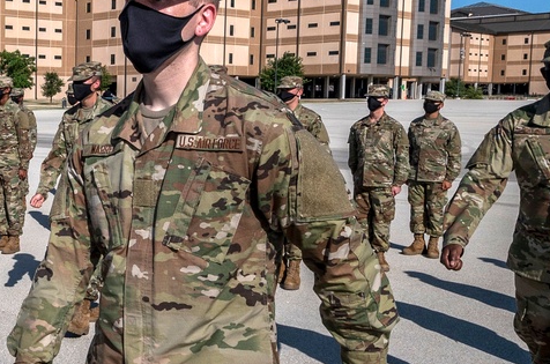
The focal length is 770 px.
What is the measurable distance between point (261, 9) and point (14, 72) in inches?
1003

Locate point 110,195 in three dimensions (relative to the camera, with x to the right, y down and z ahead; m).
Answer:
(-0.48, 0.04, 2.27)

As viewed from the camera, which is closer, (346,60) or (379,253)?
(379,253)

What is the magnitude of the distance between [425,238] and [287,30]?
221ft

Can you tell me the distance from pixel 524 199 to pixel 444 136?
628 centimetres

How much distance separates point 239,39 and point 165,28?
75567 mm

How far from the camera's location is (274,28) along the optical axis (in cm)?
7767

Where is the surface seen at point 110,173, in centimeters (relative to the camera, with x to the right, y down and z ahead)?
(-48, -2, 228)

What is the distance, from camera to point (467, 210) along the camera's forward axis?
4.11 m

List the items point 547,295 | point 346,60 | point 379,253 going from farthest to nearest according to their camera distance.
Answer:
point 346,60, point 379,253, point 547,295

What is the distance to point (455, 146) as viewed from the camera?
10.4m

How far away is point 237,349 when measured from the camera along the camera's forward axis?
7.26ft

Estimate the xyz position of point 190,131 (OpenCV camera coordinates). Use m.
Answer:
(-0.24, -0.14, 2.19)

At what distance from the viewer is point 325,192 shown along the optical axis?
2160mm

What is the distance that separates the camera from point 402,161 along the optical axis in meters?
9.99

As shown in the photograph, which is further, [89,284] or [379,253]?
[379,253]

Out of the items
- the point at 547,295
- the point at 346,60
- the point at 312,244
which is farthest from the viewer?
the point at 346,60

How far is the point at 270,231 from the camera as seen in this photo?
7.54ft

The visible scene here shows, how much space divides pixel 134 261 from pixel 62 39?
270ft

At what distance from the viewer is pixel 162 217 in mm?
2187

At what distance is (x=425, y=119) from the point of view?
10.7m

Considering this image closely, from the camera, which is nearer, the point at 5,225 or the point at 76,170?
the point at 76,170

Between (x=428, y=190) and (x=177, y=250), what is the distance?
8666mm
